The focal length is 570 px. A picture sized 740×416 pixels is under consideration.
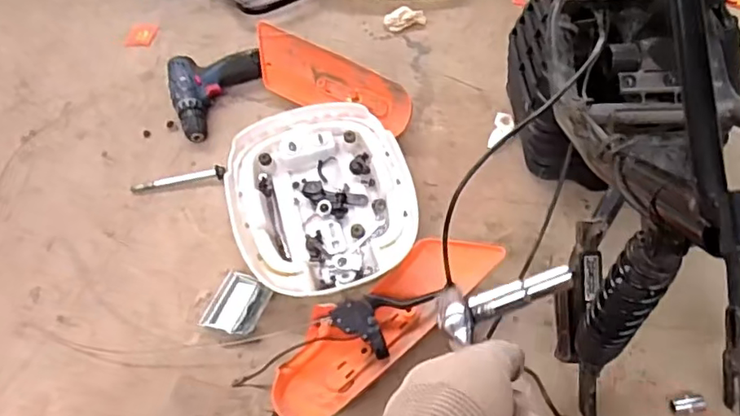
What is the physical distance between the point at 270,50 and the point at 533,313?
68.2 centimetres

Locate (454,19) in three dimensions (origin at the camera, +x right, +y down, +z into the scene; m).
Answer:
(0.186, -0.411, 1.231)

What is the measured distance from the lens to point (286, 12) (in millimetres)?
1283

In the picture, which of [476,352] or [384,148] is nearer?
[476,352]

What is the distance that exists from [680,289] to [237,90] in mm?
842

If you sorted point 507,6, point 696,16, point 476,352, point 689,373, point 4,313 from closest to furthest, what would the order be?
point 476,352, point 696,16, point 689,373, point 4,313, point 507,6

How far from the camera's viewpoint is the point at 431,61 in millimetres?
1150

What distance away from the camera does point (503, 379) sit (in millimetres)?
267

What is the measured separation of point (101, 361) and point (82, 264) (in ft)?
0.595

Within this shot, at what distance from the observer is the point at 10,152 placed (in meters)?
1.107

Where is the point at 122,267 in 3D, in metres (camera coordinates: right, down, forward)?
(-0.370, 0.090, 0.921)

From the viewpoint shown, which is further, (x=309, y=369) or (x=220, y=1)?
(x=220, y=1)

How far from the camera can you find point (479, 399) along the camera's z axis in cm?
25.3

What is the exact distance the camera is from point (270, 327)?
814 millimetres

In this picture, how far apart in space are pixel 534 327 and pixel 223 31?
91.4 centimetres

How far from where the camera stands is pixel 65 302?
34.79 inches

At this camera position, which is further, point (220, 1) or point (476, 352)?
point (220, 1)

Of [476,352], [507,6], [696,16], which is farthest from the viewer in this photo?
[507,6]

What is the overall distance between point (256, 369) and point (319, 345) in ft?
0.295

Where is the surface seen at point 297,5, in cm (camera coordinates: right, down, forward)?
(-15.9, -45.3, 129.8)

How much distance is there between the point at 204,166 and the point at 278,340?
38.3 centimetres

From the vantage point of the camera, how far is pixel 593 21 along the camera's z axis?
741mm

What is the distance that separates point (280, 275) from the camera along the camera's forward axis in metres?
0.834
